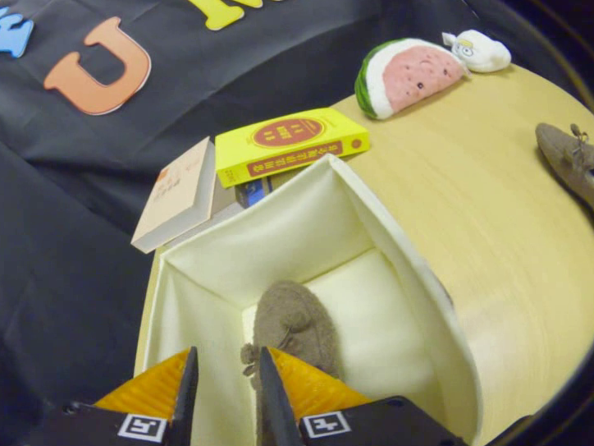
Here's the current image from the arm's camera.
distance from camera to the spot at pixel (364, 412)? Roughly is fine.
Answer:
3 inches
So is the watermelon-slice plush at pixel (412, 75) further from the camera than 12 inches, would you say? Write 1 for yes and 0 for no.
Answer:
1
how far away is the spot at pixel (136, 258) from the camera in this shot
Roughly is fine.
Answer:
33 inches
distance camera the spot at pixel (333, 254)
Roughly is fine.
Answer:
11 inches
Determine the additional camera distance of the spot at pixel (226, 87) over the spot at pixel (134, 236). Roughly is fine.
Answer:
7 inches
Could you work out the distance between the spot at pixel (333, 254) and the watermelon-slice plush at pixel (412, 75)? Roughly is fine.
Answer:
17 inches
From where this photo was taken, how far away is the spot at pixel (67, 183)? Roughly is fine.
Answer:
25 inches
